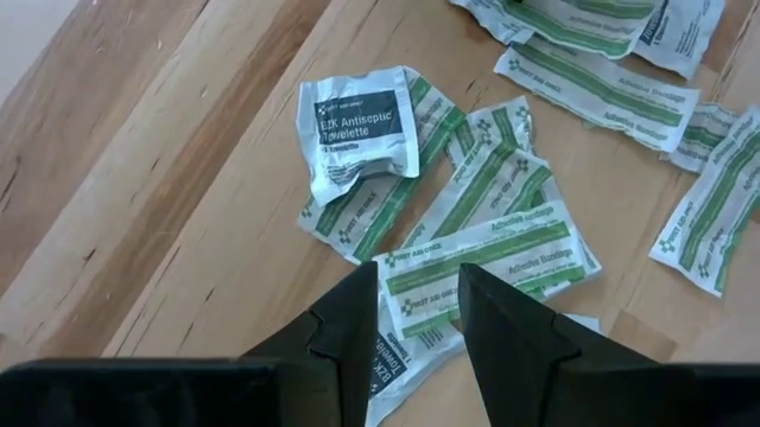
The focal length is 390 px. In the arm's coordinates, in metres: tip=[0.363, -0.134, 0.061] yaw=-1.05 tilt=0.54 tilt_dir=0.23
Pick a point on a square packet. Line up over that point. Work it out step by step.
Square packet: at (354, 122)
Going straight down, the gripper lands at: (387, 282)
Gap right in the image ≈ -0.015 m
Gap up in the image ≈ 0.067 m
Image right, in the arm's axes = (cos(yaw), sin(yaw)) = (cos(-1.05), sin(-1.05)) = (0.498, -0.867)
Image up, in the arm's axes = (-sin(yaw), cos(yaw)) = (0.867, 0.498)
Move = gap right · image right + gap up · image up = -0.015 · (0.498, -0.867) + 0.067 · (0.867, 0.498) = (0.051, 0.046) m
Target = tip + move = (0.363, -0.134) + (0.051, 0.046) = (0.414, -0.088) m
Length of the move = √(0.051² + 0.046²) = 0.069 m
Lined up to begin with (within 0.02 m)? 0.069 ≥ 0.02, so no
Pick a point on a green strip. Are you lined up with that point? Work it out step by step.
Green strip: at (423, 276)
Going straight down, the gripper lands at: (387, 282)
Gap right in the image ≈ 0.015 m
Gap up in the image ≈ 0.003 m
Image right, in the arm's axes = (cos(yaw), sin(yaw)) = (cos(-1.05), sin(-1.05)) = (0.498, -0.867)
Image up, in the arm's axes = (-sin(yaw), cos(yaw)) = (0.867, 0.498)
Move = gap right · image right + gap up · image up = 0.015 · (0.498, -0.867) + 0.003 · (0.867, 0.498) = (0.010, -0.012) m
Target = tip + move = (0.363, -0.134) + (0.010, -0.012) = (0.373, -0.146) m
Length of the move = √(0.010² + (-0.012)²) = 0.016 m
Lined up (within 0.02 m)? 0.016 < 0.02, so yes
